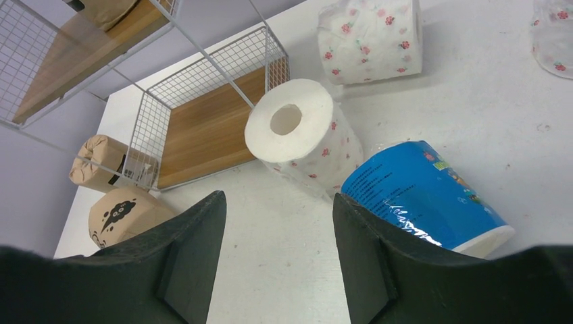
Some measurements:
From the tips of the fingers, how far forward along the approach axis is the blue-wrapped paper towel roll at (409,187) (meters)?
Around 0.055 metres
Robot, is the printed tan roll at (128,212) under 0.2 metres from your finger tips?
No
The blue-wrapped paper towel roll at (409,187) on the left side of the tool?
No
